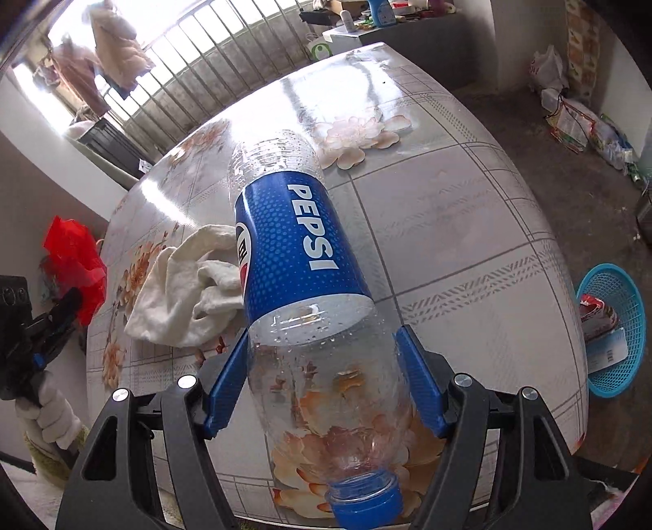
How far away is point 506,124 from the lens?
0.690 metres

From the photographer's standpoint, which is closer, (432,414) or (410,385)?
(432,414)

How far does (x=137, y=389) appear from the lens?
0.205 meters

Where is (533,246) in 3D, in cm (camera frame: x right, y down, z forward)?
(14.3, -1.6, 12.6)

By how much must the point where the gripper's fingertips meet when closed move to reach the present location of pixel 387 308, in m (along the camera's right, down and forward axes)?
(0.038, -0.013, 0.020)

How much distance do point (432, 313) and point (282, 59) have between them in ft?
7.865

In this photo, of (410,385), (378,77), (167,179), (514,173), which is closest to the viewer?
(410,385)

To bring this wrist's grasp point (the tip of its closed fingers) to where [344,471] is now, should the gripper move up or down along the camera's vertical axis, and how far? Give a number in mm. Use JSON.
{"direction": "down", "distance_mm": 39}

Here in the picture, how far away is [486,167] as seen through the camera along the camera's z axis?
161 millimetres

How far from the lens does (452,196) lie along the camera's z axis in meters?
0.161

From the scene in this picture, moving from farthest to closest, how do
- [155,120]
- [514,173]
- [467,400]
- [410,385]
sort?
[155,120], [514,173], [410,385], [467,400]

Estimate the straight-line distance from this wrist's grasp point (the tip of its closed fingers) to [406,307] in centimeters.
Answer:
5.3

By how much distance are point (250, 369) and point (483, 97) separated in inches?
52.85

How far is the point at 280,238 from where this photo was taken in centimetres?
11.5

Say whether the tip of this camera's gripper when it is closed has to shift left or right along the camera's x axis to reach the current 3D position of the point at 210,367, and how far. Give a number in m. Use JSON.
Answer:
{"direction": "left", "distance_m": 0.043}

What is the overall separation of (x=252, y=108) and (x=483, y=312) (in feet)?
1.434

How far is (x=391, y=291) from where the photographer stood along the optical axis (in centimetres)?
15.2

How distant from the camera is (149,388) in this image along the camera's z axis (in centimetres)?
19.8

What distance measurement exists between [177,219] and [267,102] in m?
0.237

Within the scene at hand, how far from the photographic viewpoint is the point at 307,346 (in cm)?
9.1

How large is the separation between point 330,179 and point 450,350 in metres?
0.165

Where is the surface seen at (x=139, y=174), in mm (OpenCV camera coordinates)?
(-1205, -624, 1228)

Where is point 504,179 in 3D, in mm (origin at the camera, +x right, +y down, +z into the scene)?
(145, -72, 153)

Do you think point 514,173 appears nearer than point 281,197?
No

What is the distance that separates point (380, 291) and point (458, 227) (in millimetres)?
70

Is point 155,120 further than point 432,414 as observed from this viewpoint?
Yes

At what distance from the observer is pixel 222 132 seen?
0.355 metres
